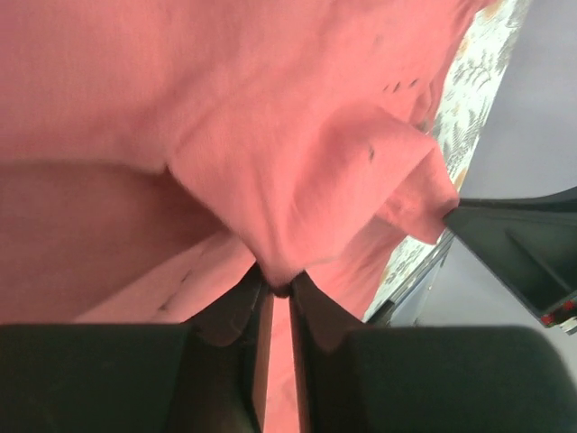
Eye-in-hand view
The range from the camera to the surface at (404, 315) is 0.62m.
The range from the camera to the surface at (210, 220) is 0.15m.
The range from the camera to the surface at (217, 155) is 0.12m.
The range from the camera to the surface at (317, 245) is 0.14m.
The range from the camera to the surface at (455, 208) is 0.22m.
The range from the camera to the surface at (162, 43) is 0.10m.
